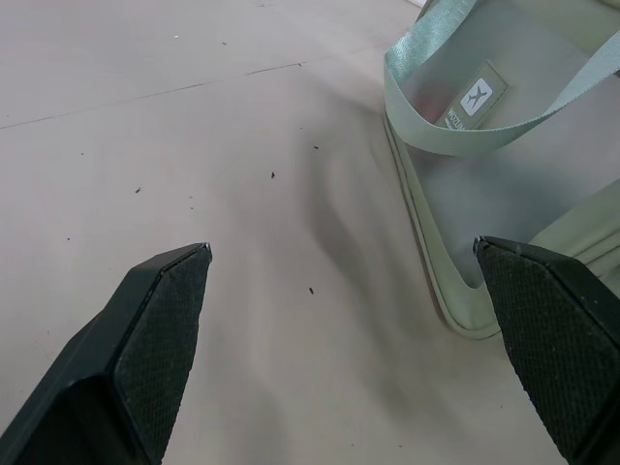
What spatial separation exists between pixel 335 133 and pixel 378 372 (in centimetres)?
19.4

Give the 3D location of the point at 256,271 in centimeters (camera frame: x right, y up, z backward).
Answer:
(-2.9, -1.9, -19.6)

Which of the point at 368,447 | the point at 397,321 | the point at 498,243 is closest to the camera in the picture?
the point at 498,243

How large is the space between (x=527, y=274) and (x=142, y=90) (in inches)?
11.24

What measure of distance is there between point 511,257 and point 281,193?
0.171 m

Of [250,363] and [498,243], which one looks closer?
[498,243]

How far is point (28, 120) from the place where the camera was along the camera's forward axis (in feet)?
0.745

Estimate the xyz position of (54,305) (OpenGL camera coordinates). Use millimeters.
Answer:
(-107, -30, -156)

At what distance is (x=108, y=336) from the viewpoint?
0.201ft

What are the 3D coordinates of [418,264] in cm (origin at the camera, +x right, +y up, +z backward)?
(6.3, -1.9, -23.0)

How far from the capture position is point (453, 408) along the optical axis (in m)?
0.171

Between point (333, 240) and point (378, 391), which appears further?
point (333, 240)

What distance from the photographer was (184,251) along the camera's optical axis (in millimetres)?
92

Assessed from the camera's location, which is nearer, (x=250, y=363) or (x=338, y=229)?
(x=250, y=363)

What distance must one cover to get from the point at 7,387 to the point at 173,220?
100 millimetres

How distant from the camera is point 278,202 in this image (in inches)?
9.25

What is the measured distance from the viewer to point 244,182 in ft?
0.781

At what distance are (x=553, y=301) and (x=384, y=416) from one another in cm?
11.2

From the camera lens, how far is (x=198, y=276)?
0.092 meters

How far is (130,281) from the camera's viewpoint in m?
0.074

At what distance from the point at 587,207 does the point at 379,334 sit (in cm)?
10.4

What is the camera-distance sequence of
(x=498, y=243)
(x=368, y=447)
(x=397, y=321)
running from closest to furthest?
(x=498, y=243) → (x=368, y=447) → (x=397, y=321)

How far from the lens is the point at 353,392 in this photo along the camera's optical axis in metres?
0.166
